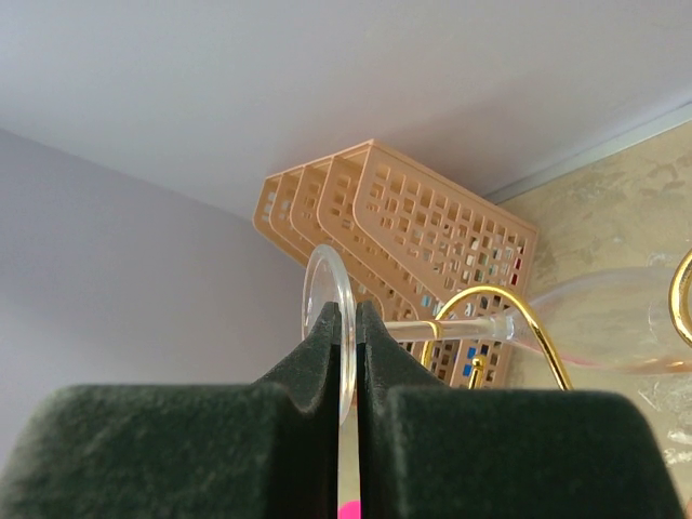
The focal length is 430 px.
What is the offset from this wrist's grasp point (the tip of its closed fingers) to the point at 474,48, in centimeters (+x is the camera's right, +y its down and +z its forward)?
(12.4, -23.7, 27.9)

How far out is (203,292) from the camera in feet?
2.50

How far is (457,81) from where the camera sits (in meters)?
0.47

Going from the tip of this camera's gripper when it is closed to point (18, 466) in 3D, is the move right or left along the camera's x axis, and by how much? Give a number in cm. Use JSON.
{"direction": "left", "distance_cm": 2.4}

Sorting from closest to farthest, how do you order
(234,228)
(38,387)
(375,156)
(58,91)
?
(375,156) → (58,91) → (38,387) → (234,228)

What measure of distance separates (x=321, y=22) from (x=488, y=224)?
286 millimetres

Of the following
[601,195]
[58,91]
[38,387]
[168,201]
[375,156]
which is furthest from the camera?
[168,201]

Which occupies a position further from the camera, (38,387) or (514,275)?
(38,387)

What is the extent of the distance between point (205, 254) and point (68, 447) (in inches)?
30.96

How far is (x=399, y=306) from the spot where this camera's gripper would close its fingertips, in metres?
0.50

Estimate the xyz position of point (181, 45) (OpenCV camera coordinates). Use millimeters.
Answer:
(-190, -242, 463)

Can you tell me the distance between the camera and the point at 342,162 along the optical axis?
48.6 cm

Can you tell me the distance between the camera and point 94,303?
66.4cm

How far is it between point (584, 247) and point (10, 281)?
78.1 cm

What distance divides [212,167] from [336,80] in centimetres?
28.9

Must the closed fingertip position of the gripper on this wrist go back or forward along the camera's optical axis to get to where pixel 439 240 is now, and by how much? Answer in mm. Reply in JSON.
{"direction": "forward", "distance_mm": 315}

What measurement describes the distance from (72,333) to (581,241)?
0.72 metres

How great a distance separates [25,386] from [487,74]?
0.73m

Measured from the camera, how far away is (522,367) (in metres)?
0.52

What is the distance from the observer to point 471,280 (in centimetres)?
48.4

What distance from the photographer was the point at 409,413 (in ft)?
0.11

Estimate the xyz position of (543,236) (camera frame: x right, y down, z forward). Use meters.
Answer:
(0.245, -0.037, 0.545)

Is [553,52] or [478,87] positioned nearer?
[553,52]

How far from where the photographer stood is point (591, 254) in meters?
0.48

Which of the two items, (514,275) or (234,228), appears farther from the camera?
(234,228)

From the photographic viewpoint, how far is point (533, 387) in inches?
19.38

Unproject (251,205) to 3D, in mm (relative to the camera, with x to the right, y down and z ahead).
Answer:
(-189, -110, 790)
